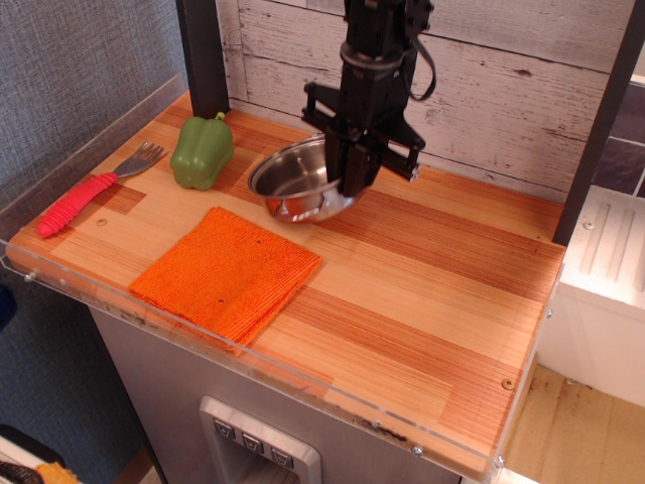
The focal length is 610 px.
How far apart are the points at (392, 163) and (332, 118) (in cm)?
6.1
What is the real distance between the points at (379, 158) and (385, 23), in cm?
9.5
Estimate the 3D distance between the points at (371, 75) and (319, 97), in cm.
5.5
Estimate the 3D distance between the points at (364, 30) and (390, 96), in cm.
5.3
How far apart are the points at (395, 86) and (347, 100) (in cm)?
3.3
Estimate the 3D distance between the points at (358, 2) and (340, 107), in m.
0.074
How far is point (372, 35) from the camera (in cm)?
37.1
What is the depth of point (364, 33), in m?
0.373
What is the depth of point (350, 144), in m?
0.437
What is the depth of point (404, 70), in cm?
40.6
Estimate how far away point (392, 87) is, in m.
0.406
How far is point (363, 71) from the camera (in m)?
0.379
